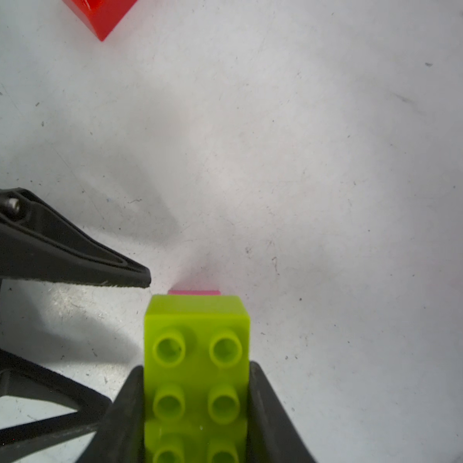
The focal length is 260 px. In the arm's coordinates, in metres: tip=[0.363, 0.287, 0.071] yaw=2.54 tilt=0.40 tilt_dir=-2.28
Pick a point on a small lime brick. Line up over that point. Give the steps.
Small lime brick: pixel (198, 328)
Going straight down, the gripper lands at: (196, 379)
Gap right in the image ≈ 0.000 m
Gap up in the image ≈ 0.025 m
Image right, in the arm's axes = (cos(yaw), sin(yaw)) = (cos(2.54), sin(2.54)) = (-0.824, 0.566)
Image up, in the arm's axes = (-sin(yaw), cos(yaw)) = (-0.566, -0.824)
Move = gap right × image right + gap up × image up = 0.000 × (-0.824, 0.566) + 0.025 × (-0.566, -0.824) = (-0.014, -0.021) m
New position = tip + move = (0.363, 0.287) + (-0.014, -0.021) = (0.349, 0.266) m
Length of the move = √((-0.014)² + (-0.021)²) = 0.025 m
Lined up already (within 0.02 m)? 0.025 ≥ 0.02, so no
